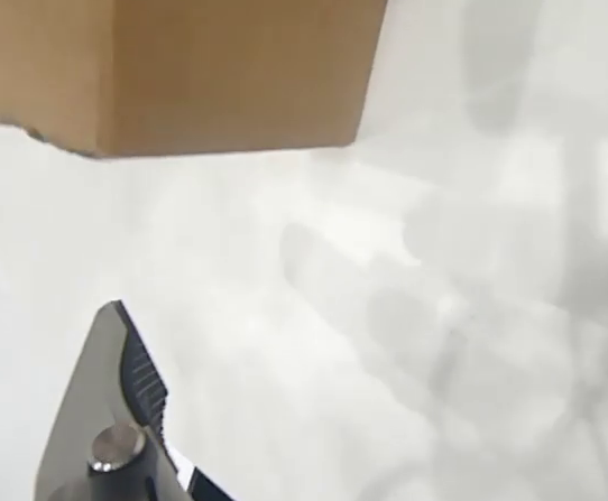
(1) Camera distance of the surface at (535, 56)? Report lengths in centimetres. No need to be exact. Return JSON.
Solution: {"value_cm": 12}
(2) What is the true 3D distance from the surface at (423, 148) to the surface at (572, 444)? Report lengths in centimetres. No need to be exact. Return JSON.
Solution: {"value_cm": 9}
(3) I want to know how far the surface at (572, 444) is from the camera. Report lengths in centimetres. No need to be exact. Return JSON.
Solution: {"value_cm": 13}
